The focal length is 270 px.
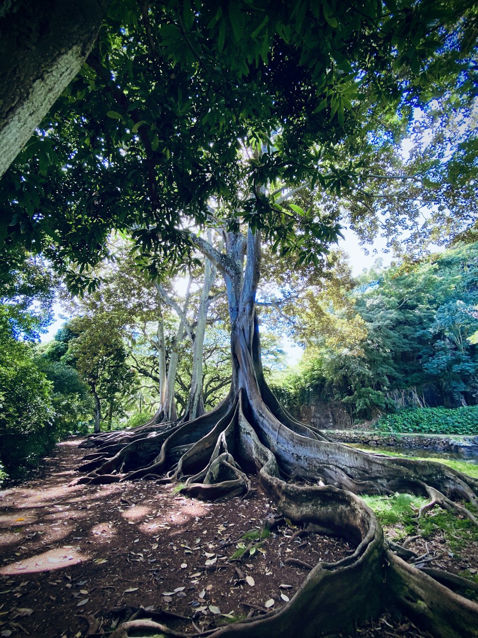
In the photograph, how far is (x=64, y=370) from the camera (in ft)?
51.9

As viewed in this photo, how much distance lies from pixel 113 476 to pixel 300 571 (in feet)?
18.1

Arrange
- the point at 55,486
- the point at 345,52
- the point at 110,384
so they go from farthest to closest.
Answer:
the point at 110,384 → the point at 55,486 → the point at 345,52

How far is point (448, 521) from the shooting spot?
10.4 feet

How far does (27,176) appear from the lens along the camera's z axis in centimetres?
216

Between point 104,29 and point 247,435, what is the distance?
650cm

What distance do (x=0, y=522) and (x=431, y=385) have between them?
22.2 meters

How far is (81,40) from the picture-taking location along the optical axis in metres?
1.24

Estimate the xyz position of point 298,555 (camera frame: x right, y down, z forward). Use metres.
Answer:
(0.60, 2.41, 2.81)

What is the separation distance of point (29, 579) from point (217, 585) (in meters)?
1.78

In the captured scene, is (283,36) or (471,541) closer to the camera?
(283,36)

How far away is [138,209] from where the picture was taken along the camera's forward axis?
357 cm

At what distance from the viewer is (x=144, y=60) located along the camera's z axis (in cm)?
261

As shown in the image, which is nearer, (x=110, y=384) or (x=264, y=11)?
(x=264, y=11)

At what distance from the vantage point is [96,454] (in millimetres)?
8867

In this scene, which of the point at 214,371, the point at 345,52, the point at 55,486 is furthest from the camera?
the point at 214,371

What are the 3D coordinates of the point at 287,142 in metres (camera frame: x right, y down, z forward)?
(0.57, -2.08, 3.24)

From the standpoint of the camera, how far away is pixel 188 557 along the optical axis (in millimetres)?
2957

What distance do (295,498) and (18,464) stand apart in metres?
7.18

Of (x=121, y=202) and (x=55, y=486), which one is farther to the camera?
(x=55, y=486)

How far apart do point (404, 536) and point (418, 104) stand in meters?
6.01

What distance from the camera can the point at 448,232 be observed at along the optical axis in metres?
7.09

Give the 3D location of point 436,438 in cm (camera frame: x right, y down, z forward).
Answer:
(945, 570, 1316)
